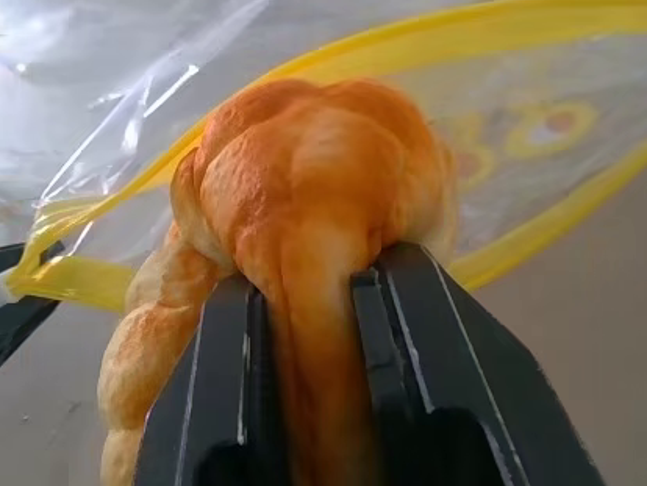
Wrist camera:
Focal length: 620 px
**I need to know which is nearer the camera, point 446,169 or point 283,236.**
point 283,236

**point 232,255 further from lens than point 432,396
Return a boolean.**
True

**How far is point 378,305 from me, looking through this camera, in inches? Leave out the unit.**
3.0

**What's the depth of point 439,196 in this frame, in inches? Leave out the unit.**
3.7

